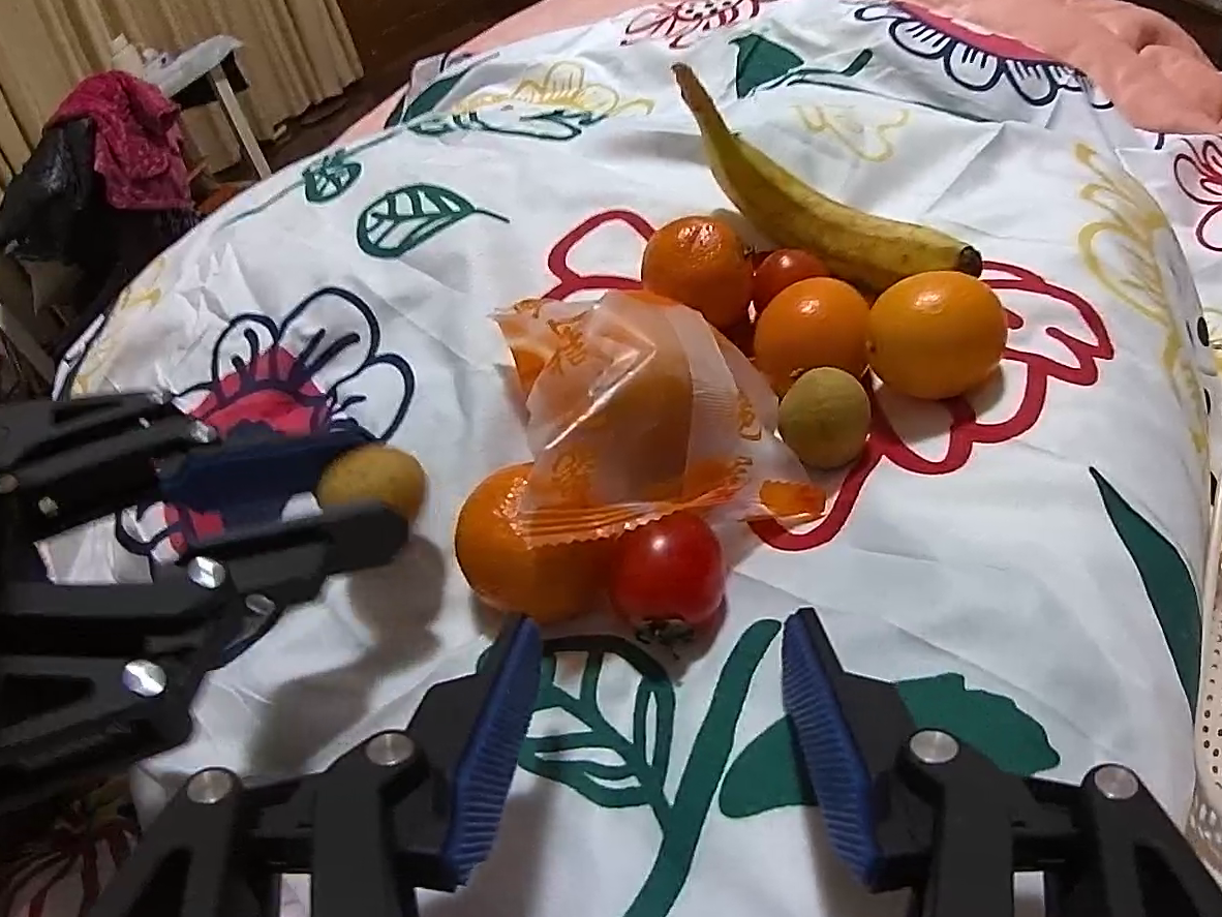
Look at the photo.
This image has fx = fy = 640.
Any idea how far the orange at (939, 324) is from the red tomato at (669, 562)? 9.9 cm
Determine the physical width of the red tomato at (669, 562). 2.7 cm
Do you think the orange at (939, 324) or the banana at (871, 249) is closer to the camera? The orange
